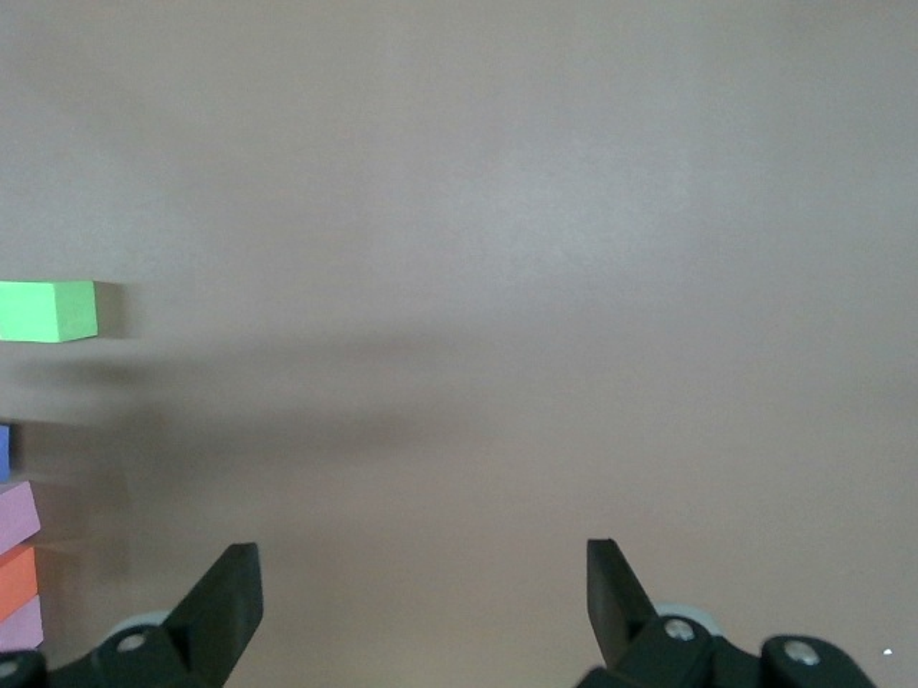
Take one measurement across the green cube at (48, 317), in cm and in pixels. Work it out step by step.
Real size ≈ 5.8 cm
Endpoints: (48, 283), (48, 341)
Size in the image = 341 − 283 = 58 px
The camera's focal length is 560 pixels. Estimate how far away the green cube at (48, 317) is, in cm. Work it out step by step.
Distance from the camera = focal length × real size / size in the image = 560 × 5.8 / 58 = 56.0 cm
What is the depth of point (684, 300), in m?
0.59
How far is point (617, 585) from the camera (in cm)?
12.3
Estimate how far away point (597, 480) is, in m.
0.62
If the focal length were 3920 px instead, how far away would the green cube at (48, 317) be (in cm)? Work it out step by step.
Distance from the camera = focal length × real size / size in the image = 3920 × 5.8 / 58 = 392.0 cm
